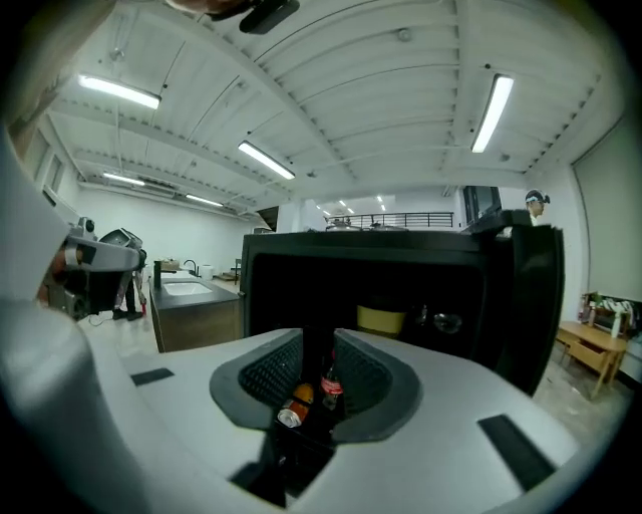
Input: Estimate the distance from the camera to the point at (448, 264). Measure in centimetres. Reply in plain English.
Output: 13.5 centimetres or so.
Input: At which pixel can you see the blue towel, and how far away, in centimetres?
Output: I can't spot any blue towel.
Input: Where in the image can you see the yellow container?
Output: (379, 319)
